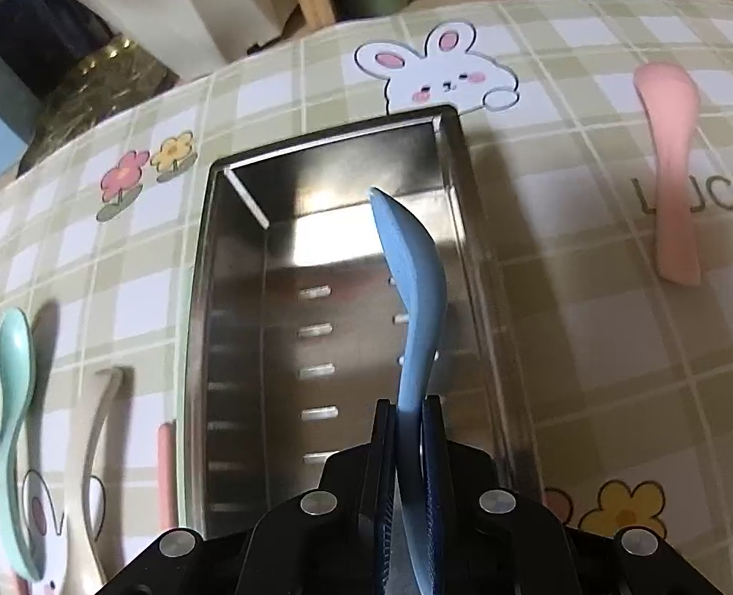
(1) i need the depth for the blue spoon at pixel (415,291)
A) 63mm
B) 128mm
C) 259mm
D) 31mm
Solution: B
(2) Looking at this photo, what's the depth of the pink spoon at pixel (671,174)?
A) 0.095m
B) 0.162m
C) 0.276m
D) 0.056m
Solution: B
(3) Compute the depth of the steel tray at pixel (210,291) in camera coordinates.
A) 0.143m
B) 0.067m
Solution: A
